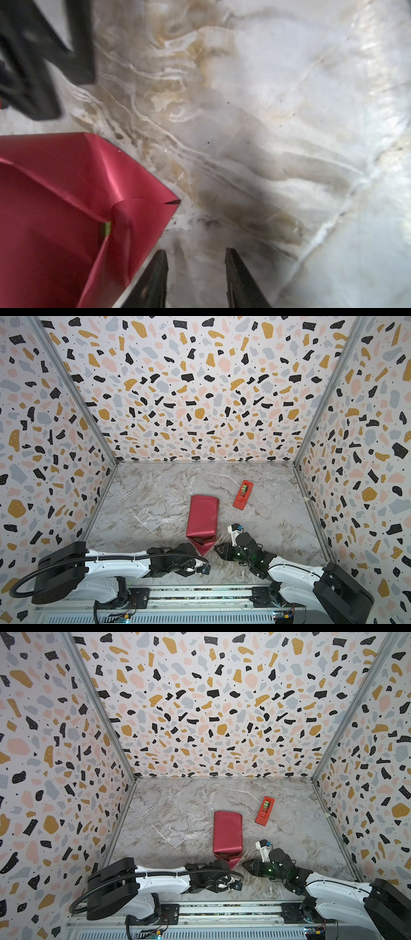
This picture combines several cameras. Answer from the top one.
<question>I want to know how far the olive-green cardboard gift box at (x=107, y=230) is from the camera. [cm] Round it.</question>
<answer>12 cm</answer>
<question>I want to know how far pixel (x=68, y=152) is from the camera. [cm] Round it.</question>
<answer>11 cm</answer>
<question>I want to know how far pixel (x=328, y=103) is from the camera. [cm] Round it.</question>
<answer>7 cm</answer>
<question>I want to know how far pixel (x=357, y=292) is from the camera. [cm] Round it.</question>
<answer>7 cm</answer>
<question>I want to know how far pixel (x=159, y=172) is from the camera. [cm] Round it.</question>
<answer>12 cm</answer>
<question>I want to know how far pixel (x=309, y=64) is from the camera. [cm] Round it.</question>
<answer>8 cm</answer>
